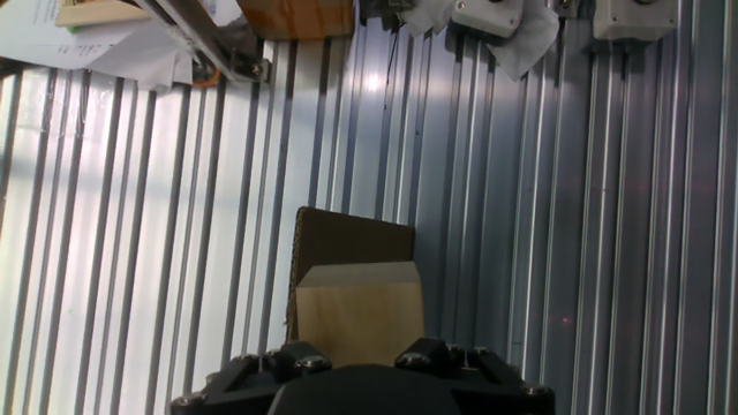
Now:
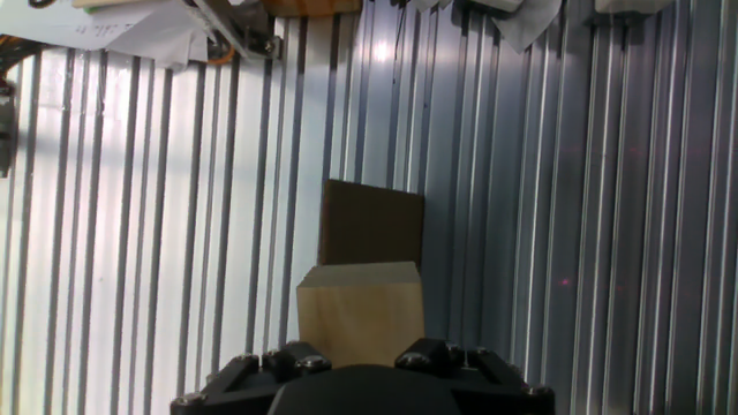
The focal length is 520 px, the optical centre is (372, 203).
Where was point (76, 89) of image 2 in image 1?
[56, 110]
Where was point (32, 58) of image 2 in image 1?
[13, 77]
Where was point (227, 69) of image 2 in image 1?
[213, 92]
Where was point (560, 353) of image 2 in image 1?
[558, 400]
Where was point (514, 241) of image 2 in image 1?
[509, 278]
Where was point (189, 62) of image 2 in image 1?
[174, 84]
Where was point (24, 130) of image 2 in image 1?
[0, 152]
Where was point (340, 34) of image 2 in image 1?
[331, 58]
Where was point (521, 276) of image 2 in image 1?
[517, 315]
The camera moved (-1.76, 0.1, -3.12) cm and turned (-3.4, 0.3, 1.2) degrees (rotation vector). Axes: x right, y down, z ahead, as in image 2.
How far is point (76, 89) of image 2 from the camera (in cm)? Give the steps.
In image 1: (56, 110)
Lens distortion: small
Without the rotation = (56, 110) rotated by (3.4, -0.3, -1.2) degrees = (46, 84)
Shift in x = 46 - 76 = -30 px
Pixels from centre = 46 - 372 = -326 px
Depth = (focal length · move right - pixels from centre · move ahead) / shift = (520 · (-1.76) - (-326) · (-3.12)) / (-30) = (-915.2 - 1017.12) / (-30) = -1932.32 / (-30) = 64.4 cm
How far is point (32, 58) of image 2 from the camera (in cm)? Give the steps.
In image 1: (13, 77)
Lens distortion: small
Without the rotation = (13, 77) rotated by (3.4, -0.3, -1.2) degrees = (0, 51)
Shift in x = 0 - 32 = -32 px
Pixels from centre = 0 - 372 = -372 px
Depth = (focal length · move right - pixels from centre · move ahead) / shift = (520 · (-1.76) - (-372) · (-3.12)) / (-32) = (-915.2 - 1160.64) / (-32) = -2075.84 / (-32) = 64.9 cm
